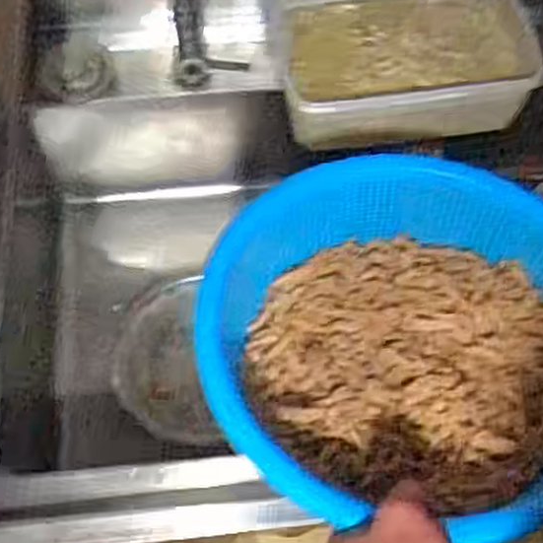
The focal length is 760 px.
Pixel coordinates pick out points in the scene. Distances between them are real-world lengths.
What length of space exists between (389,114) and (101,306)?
0.452 m

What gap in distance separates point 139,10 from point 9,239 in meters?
0.327

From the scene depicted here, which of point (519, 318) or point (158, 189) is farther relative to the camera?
point (158, 189)

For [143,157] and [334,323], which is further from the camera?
[143,157]

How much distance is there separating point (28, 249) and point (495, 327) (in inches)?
24.26

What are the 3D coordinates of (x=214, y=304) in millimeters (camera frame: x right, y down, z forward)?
(-46, 26, 616)

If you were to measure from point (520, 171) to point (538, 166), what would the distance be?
23mm

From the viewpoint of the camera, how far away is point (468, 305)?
61.5 centimetres

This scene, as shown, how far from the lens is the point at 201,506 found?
2.171ft

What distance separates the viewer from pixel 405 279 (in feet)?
2.088

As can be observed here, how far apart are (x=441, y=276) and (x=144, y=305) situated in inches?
18.52

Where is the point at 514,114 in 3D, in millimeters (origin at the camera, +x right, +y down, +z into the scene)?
(260, -167, 807)

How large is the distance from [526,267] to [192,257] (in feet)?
1.730

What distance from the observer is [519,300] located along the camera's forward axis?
61.2 centimetres

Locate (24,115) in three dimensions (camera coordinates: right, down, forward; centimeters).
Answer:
(-28.2, -17.8, 86.9)

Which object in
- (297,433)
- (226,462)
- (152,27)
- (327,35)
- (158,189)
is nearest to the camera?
(297,433)

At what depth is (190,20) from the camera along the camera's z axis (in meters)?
0.888

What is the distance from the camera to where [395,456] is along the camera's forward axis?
0.545 meters

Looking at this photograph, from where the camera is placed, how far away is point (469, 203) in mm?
630

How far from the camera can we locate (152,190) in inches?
40.38

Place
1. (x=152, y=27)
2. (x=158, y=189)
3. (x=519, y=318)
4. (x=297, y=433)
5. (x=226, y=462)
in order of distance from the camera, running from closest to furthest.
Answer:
1. (x=297, y=433)
2. (x=519, y=318)
3. (x=226, y=462)
4. (x=152, y=27)
5. (x=158, y=189)

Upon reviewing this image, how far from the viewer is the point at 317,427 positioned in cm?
54.7

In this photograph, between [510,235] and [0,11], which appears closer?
[510,235]
